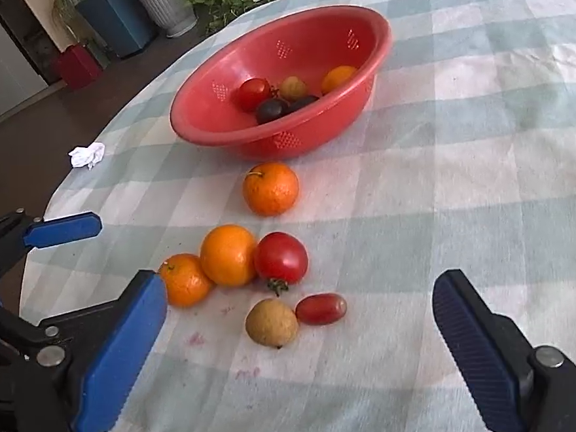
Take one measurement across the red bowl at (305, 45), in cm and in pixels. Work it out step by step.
Actual size ≈ 17.2 cm
Opposite edges: (184, 138), (391, 35)
Size in pixels = sqrt((391 - 184)^2 + (138 - 35)^2) = 231 px
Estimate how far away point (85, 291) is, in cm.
30.2
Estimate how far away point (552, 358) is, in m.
0.066
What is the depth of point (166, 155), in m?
0.401
